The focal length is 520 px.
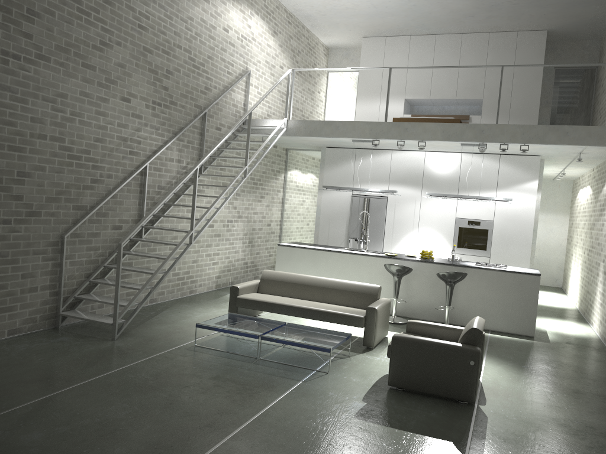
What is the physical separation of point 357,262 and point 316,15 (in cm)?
611

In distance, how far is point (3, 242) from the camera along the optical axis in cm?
561

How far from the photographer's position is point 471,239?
1012 cm

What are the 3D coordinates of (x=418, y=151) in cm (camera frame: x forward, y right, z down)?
(1060, 233, -154)

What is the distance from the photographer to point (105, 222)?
6.99m

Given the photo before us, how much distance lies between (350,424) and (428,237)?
22.0 ft

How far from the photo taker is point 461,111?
13.0m

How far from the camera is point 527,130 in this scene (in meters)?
8.37

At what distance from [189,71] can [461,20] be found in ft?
20.9

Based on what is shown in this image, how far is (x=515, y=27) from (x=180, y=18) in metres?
7.52

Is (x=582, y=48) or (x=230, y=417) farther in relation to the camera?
(x=582, y=48)

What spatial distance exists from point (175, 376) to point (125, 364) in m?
0.61

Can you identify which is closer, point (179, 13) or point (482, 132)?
point (179, 13)

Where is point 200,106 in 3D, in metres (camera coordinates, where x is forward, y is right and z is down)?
(8.81, -1.71, -2.03)

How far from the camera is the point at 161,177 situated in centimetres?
801

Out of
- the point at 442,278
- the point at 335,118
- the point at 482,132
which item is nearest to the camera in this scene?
the point at 442,278

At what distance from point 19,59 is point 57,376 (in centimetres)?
334

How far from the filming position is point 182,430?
3890 millimetres

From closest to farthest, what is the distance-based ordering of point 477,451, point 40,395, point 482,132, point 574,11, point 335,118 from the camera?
point 477,451, point 40,395, point 482,132, point 574,11, point 335,118

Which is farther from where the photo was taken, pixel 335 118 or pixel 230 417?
pixel 335 118

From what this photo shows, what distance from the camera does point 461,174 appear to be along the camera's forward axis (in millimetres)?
10182

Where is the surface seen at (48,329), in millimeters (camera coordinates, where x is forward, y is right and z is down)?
(6257, -3030, 1224)

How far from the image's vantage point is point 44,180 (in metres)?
6.02
